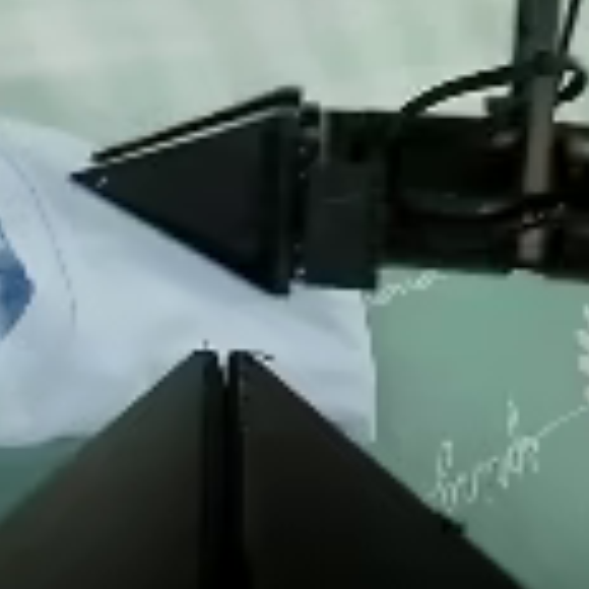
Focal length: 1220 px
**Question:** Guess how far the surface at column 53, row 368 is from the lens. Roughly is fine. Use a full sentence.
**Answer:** From the lens, the surface at column 53, row 368 is about 58cm away.

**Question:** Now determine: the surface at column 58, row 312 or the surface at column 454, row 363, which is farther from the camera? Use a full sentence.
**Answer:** When the surface at column 58, row 312 and the surface at column 454, row 363 are compared by camera distance, the farther is the surface at column 454, row 363.

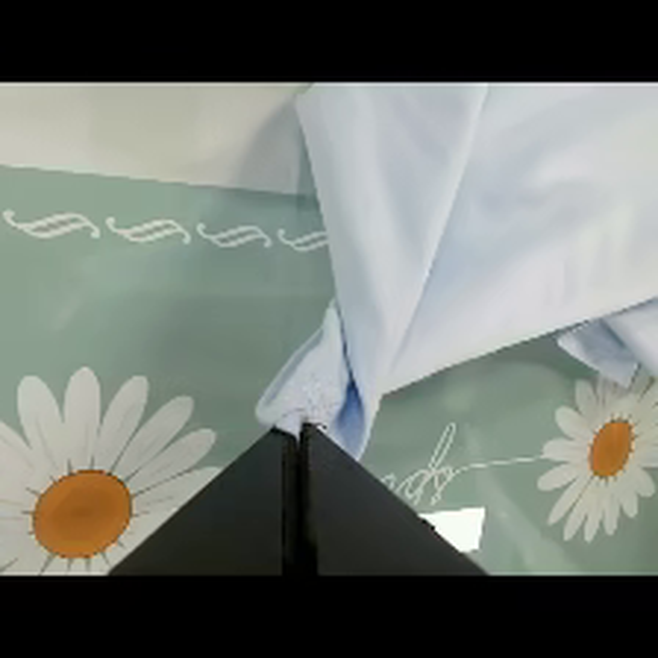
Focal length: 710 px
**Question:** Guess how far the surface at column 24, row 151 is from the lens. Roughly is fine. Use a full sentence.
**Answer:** From the lens, the surface at column 24, row 151 is about 24cm away.

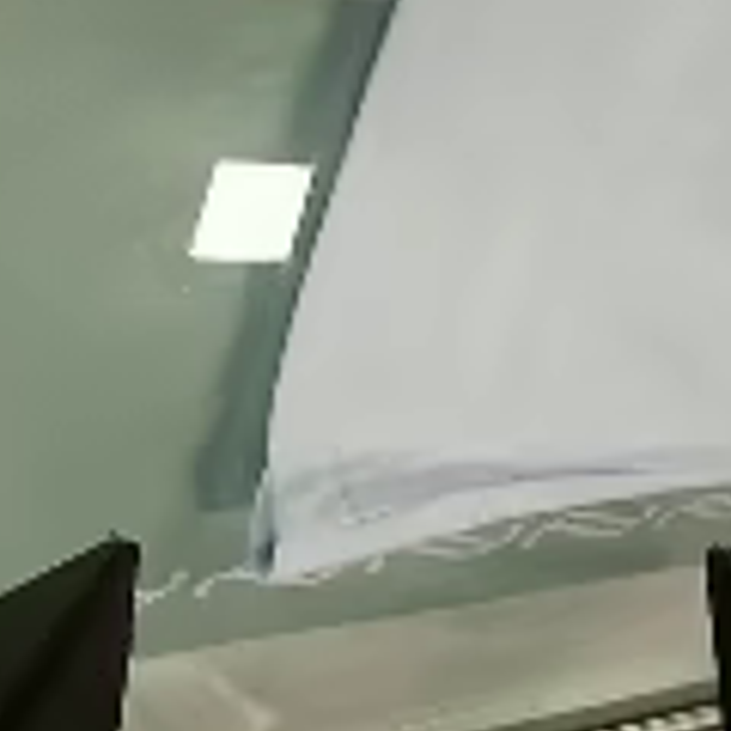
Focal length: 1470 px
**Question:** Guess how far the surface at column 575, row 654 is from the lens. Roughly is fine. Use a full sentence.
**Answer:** From the lens, the surface at column 575, row 654 is about 37cm away.

